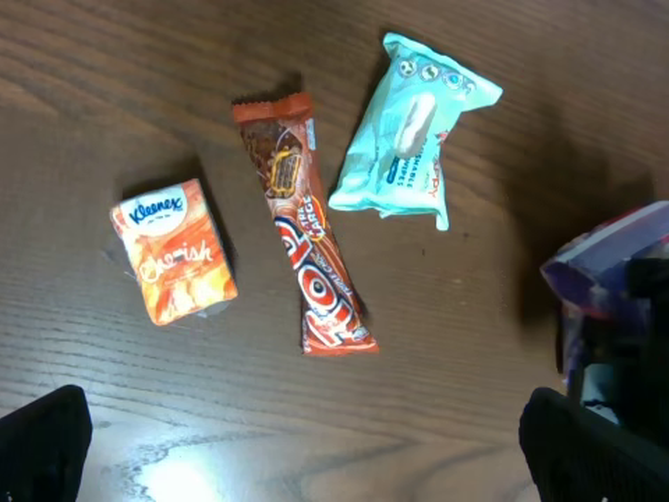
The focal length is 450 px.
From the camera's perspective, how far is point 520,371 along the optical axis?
380 millimetres

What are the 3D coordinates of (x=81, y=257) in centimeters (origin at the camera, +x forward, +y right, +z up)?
(26.5, -15.4, -0.4)

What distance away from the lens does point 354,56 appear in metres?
0.314

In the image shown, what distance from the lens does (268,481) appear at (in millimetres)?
314

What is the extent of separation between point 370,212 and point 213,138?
0.118 m

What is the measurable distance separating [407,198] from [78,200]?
20.1cm

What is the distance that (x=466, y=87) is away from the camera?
0.293 metres

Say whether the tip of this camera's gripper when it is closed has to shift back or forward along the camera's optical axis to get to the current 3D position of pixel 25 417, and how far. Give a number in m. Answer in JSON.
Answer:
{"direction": "back", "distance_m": 0.022}

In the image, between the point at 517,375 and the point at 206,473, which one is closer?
the point at 206,473

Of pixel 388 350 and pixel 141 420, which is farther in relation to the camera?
pixel 388 350

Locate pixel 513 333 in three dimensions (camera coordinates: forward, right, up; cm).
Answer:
(37.4, 14.4, -6.7)

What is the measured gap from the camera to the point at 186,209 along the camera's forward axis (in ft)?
0.833

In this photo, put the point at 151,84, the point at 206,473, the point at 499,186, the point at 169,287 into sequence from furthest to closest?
the point at 499,186, the point at 206,473, the point at 151,84, the point at 169,287

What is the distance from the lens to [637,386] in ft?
0.881

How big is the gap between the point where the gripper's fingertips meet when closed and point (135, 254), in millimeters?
188

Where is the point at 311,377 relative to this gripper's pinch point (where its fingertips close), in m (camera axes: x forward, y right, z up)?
(0.224, -0.010, -0.055)

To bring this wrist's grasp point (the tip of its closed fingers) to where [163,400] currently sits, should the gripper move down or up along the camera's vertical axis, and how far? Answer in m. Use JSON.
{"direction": "down", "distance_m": 0.064}

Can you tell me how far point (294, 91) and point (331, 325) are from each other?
0.156 m

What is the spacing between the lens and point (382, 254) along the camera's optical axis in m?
0.331

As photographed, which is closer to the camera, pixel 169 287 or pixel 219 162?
pixel 169 287

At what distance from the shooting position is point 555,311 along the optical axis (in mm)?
387

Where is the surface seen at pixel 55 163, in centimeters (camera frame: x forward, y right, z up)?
(25.6, -16.6, 5.2)

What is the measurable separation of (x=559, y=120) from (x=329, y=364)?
10.50 inches

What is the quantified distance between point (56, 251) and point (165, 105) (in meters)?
0.111

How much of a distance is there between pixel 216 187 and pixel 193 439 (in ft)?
0.552

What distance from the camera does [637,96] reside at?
401mm

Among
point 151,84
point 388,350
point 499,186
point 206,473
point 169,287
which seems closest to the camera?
point 169,287
